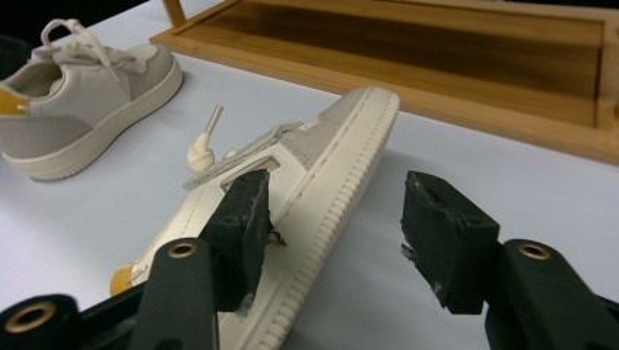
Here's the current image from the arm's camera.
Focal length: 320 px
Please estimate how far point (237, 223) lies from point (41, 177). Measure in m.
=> 0.243m
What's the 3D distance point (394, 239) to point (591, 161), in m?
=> 0.141m
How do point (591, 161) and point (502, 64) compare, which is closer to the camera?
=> point (591, 161)
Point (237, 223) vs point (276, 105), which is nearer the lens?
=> point (237, 223)
